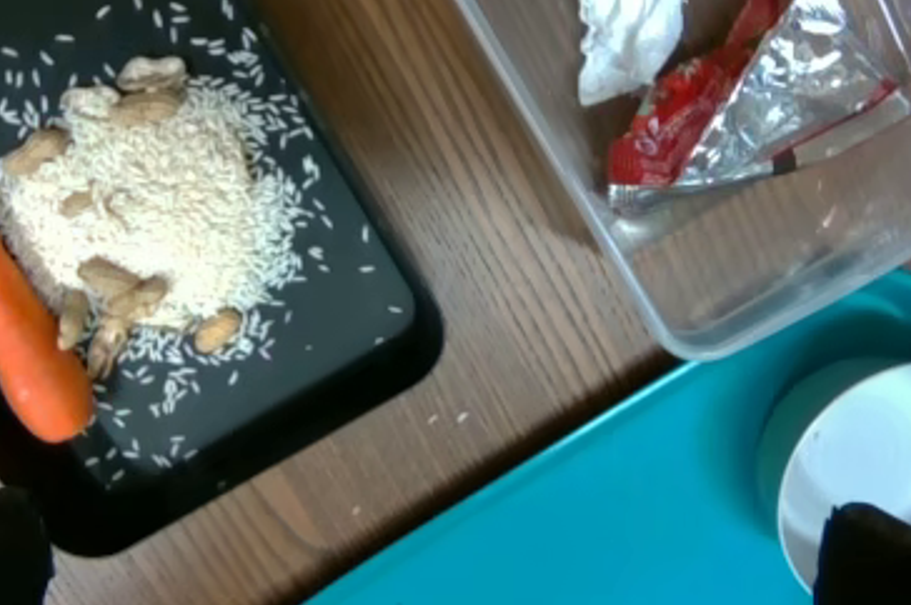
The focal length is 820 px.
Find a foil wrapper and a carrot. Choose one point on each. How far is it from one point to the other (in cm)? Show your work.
Foil wrapper: at (769, 106), depth ~ 31.3 cm
Carrot: at (41, 373), depth ~ 32.4 cm
Difference across the image ~ 30.5 cm
Depth difference = 32.4 - 31.3 = 1.1 cm
Distance = sqrt(difference across the image**2 + depth difference**2) = sqrt(30.5**2 + 1.1**2) = 30.5 cm
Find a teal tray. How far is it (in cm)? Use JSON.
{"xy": [596, 581], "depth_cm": 39.0}
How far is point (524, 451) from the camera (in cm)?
37.8
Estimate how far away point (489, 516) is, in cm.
37.9
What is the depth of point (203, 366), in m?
0.355
